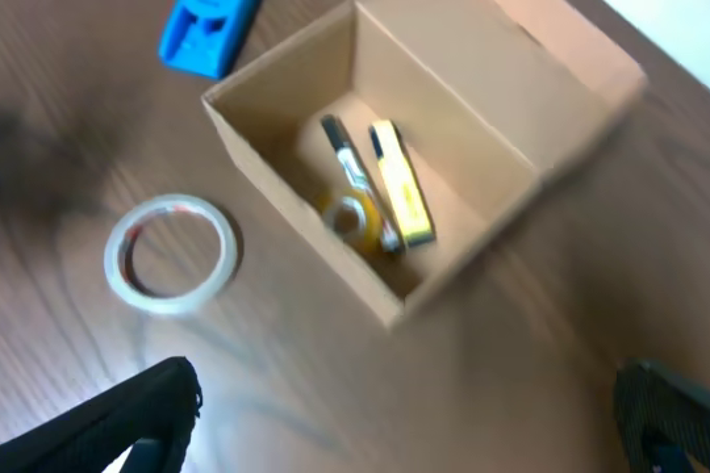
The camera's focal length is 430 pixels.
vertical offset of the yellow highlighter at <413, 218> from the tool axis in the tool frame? Down: 2.6 inches.
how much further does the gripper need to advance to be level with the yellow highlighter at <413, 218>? 10.3 inches.
